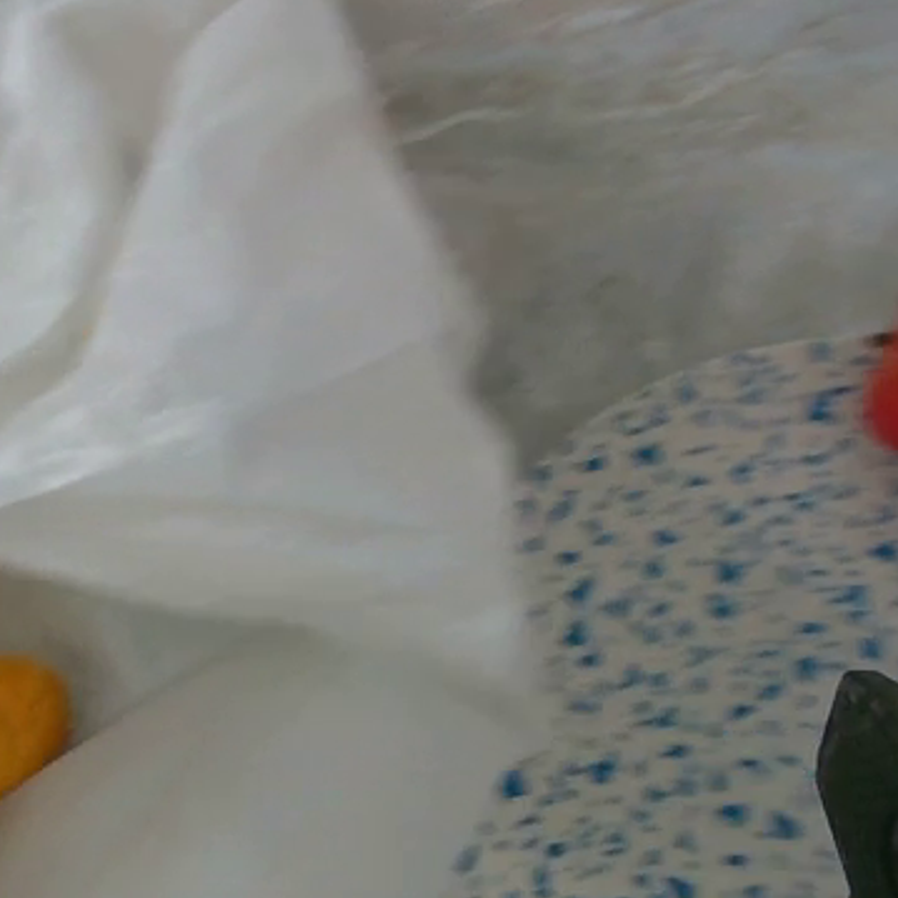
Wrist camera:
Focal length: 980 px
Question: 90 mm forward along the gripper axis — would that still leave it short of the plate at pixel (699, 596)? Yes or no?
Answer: yes

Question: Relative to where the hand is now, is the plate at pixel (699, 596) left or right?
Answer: right

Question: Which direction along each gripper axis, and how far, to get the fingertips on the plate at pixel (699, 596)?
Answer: right 97 mm, down 99 mm and forward 144 mm

